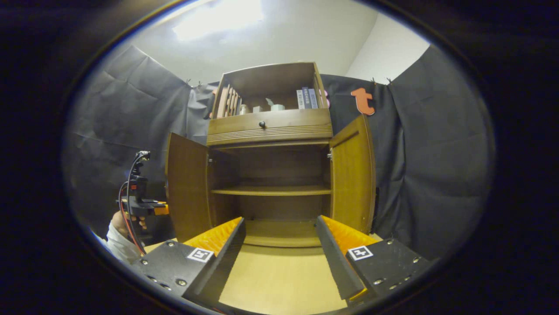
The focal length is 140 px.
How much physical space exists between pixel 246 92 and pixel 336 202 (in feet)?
3.238

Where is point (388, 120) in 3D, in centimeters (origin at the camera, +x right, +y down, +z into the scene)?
(87.2, -36.8, 83.0)

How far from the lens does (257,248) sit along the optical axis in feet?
1.895

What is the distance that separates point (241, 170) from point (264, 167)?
0.158m

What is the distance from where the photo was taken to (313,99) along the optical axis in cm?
73.4

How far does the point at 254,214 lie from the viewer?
0.895 meters

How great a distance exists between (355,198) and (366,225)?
0.098 meters

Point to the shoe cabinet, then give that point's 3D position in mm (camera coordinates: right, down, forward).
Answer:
(270, 131), at (-36, -134, 545)

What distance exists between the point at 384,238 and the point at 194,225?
1336 mm

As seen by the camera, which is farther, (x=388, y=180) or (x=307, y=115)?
(x=388, y=180)

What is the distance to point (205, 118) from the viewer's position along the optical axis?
919 millimetres

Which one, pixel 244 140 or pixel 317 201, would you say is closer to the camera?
pixel 244 140

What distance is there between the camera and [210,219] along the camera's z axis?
0.524 m

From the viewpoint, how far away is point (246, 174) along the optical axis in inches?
35.42

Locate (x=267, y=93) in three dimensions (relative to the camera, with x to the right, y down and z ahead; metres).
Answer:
(-0.091, -0.574, 0.942)

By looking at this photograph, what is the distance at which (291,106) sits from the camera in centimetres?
90.4

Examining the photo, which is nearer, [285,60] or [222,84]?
[222,84]

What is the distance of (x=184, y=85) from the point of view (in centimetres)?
77.5

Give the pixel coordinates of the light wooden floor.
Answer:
(279,279)
